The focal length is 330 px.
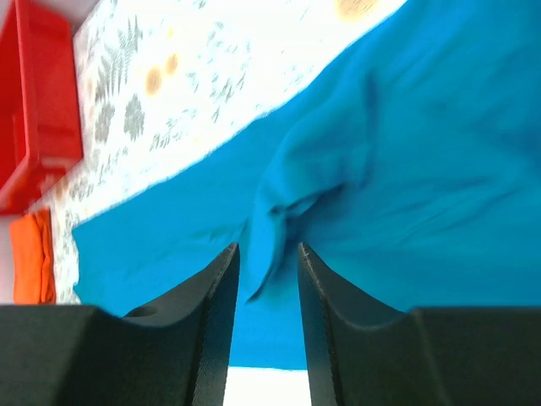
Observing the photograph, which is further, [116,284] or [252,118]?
[116,284]

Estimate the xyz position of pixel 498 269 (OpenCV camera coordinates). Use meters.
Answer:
(0.115, 0.032, 0.166)

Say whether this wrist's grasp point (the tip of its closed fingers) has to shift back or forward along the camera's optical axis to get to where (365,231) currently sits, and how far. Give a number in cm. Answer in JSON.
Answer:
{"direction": "forward", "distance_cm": 6.3}

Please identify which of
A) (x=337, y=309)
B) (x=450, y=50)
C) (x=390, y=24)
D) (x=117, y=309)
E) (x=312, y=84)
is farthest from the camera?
(x=117, y=309)

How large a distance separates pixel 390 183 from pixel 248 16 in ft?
0.649

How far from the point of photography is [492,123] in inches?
6.58

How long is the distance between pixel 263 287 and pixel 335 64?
0.554 ft

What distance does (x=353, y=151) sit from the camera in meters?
0.213

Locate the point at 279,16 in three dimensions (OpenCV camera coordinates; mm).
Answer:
(7, -153, 266)

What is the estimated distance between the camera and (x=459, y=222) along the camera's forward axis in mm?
178

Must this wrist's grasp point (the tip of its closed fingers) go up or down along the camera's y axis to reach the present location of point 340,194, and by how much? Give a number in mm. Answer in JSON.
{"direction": "up", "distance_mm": 27}

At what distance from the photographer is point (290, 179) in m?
0.189

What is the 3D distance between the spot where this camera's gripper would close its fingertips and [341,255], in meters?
0.090

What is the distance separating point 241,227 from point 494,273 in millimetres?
184

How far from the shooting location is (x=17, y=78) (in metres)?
0.682

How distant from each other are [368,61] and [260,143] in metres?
0.102

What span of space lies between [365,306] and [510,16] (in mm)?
171

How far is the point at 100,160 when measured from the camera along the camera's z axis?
490 millimetres

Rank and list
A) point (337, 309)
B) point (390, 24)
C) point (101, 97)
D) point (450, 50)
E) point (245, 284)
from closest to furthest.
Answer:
point (337, 309)
point (450, 50)
point (390, 24)
point (245, 284)
point (101, 97)

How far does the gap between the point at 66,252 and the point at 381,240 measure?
1.908 feet

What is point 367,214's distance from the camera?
0.211 m

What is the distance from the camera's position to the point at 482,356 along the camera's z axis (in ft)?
0.101

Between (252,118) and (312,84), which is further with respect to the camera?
(252,118)

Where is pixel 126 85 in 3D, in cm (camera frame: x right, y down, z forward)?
(-19.1, -16.1, 43.6)

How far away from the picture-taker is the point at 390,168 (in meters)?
0.201

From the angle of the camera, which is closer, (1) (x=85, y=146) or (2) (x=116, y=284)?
(2) (x=116, y=284)

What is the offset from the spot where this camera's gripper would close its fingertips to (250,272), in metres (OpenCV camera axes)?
(-0.014, 0.030, 0.101)
